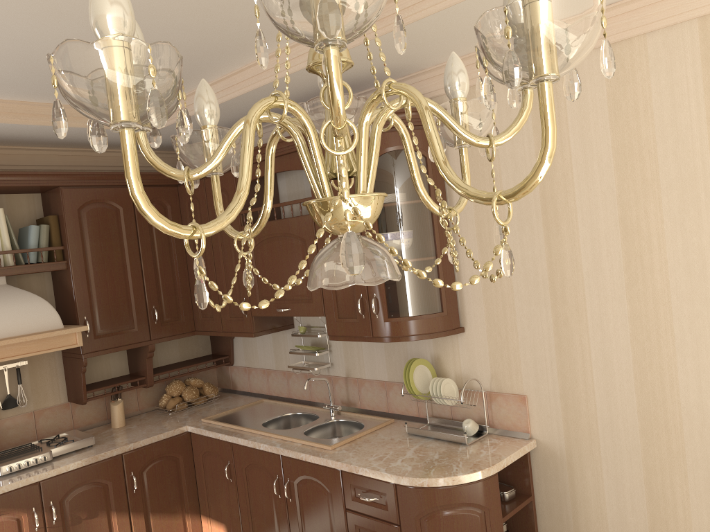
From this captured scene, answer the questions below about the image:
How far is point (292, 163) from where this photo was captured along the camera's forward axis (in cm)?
309

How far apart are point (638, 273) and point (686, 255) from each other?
0.18 meters

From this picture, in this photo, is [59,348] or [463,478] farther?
[59,348]

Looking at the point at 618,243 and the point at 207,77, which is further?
the point at 207,77

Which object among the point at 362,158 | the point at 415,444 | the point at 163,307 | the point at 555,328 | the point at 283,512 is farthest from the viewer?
the point at 163,307

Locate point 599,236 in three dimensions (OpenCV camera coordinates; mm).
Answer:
(936, -113, 2355)

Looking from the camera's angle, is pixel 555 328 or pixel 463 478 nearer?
pixel 463 478

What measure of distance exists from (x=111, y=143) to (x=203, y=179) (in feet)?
1.88

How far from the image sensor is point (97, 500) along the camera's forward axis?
10.1 feet

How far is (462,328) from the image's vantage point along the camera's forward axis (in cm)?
282

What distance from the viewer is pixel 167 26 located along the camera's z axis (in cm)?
220

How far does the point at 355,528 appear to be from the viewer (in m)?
2.60

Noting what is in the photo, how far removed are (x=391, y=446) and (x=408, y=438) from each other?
0.12m

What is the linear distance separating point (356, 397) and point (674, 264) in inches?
70.1

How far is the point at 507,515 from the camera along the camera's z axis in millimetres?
2492

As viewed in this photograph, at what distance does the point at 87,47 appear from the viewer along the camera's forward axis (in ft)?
1.40

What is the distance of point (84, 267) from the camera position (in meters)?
3.40

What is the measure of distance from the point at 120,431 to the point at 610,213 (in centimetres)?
282

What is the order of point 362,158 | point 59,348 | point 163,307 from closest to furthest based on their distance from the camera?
point 362,158
point 59,348
point 163,307

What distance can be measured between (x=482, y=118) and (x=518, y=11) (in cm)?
33

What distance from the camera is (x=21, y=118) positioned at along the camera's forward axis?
9.64ft

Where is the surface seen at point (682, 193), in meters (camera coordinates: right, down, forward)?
(1.14, -0.25, 2.14)

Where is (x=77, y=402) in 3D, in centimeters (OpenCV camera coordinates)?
(-158, 77, 349)
